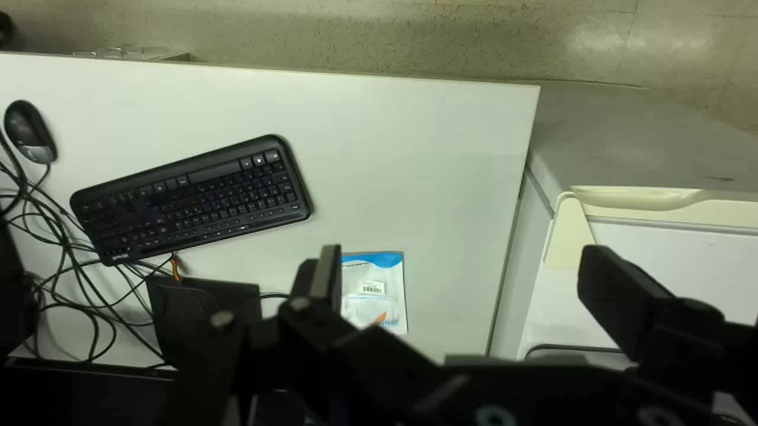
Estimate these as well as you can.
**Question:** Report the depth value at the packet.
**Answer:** About 87.2 cm from the camera.

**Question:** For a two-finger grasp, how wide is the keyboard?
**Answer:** Looks like 16.7 cm.

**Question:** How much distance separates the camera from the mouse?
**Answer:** It's roughly 77.5 cm from the lens.

